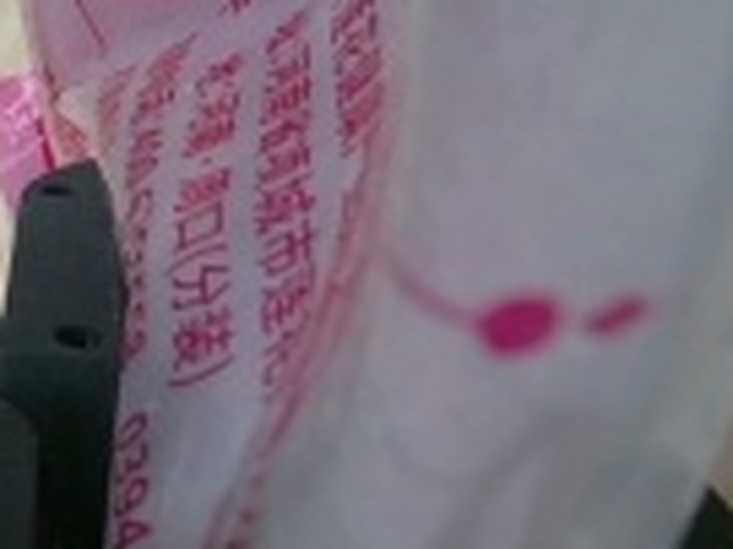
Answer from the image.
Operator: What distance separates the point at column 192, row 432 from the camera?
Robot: 8.6 centimetres
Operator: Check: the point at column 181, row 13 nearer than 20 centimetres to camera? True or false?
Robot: True
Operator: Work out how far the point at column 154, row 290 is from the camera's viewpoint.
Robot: 9.4 centimetres
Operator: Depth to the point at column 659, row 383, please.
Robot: 6.1 centimetres
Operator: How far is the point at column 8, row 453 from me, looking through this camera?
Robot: 7.2 centimetres
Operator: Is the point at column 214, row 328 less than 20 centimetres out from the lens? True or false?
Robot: True
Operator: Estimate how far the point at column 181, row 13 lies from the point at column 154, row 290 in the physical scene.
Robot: 2.8 centimetres
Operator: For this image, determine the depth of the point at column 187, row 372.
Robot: 8.9 centimetres
